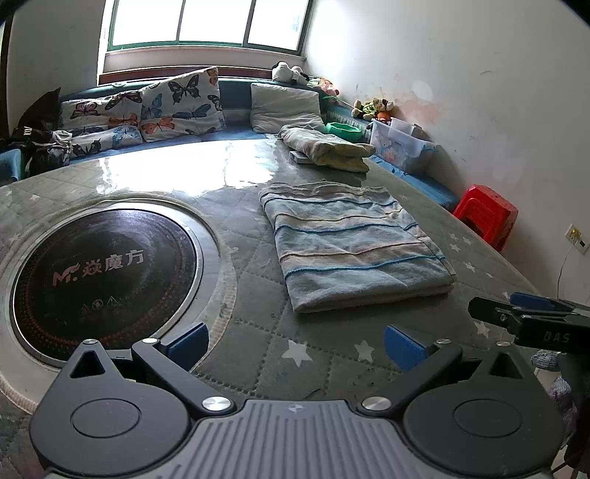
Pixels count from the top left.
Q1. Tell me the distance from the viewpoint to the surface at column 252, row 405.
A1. About 0.061m.

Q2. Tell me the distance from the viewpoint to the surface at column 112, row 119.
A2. About 1.280m.

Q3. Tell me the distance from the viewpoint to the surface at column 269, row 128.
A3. About 1.845m.

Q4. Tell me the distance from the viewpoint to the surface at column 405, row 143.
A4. About 1.599m.

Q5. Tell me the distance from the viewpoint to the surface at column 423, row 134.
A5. About 1.707m.

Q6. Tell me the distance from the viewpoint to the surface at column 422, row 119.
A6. About 1.686m.

